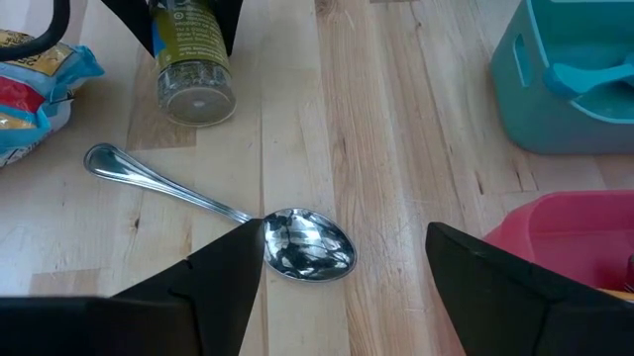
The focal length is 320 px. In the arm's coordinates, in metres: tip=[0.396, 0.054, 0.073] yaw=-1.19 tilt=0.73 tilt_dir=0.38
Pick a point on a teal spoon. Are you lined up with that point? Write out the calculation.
Teal spoon: at (569, 80)
Spot straight below the gripper: (336, 259)
Offset right in the image ~ 0.107 m
Offset up in the image ~ 0.076 m
Image right, in the arm's axes = (cos(yaw), sin(yaw)) = (cos(-1.19), sin(-1.19)) = (0.372, -0.928)
Image up, in the arm's axes = (-sin(yaw), cos(yaw)) = (0.928, 0.372)
Move = offset right * image right + offset up * image up = 0.107 * (0.372, -0.928) + 0.076 * (0.928, 0.372) = (0.110, -0.071) m
Goal = tip + move = (0.396, 0.054) + (0.110, -0.071) = (0.506, -0.017) m
Distance to move = sqrt(0.110**2 + (-0.071)**2) = 0.131 m
Lined up (within 0.02 m)? 0.131 >= 0.02, so no
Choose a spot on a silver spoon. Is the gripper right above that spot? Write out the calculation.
Silver spoon: at (309, 251)
Spot straight below the gripper: (336, 259)
Offset right in the image ~ -0.014 m
Offset up in the image ~ 0.005 m
Image right, in the arm's axes = (cos(yaw), sin(yaw)) = (cos(-1.19), sin(-1.19)) = (0.372, -0.928)
Image up, in the arm's axes = (-sin(yaw), cos(yaw)) = (0.928, 0.372)
Move = offset right * image right + offset up * image up = -0.014 * (0.372, -0.928) + 0.005 * (0.928, 0.372) = (-0.001, 0.015) m
Goal = tip + move = (0.396, 0.054) + (-0.001, 0.015) = (0.395, 0.069) m
Distance to move = sqrt((-0.001)**2 + 0.015**2) = 0.015 m
Lined up (within 0.02 m)? 0.015 < 0.02, so yes
